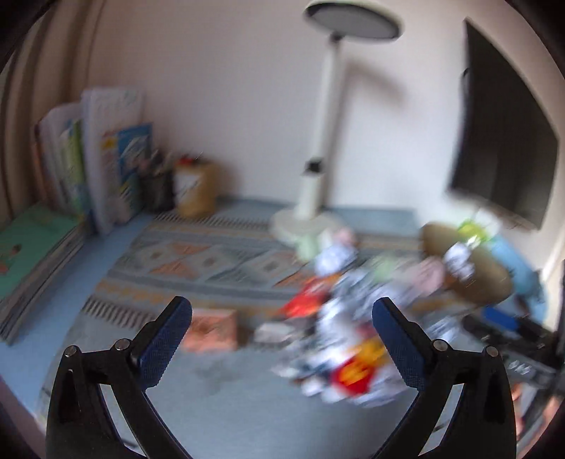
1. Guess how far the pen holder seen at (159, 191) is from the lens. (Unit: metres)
~0.44 m.
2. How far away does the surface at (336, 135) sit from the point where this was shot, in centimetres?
~46 cm.
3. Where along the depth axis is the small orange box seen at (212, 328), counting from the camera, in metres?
~0.21 m.
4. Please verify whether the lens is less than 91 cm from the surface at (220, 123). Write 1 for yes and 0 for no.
1
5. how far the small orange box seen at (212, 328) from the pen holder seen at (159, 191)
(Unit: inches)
~15 in.
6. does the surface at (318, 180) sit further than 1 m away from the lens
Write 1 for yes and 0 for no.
0
